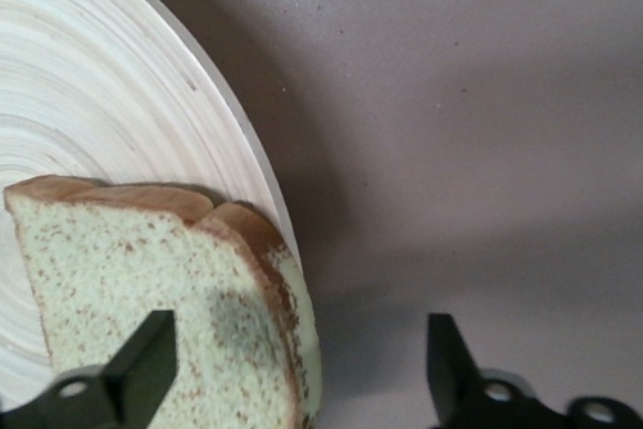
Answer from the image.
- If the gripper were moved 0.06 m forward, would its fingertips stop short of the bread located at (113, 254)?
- No
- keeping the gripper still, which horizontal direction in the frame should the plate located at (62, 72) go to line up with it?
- Right
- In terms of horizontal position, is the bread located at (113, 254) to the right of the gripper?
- No
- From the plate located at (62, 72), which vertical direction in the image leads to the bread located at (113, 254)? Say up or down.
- Down
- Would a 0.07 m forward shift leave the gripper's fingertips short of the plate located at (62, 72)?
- No
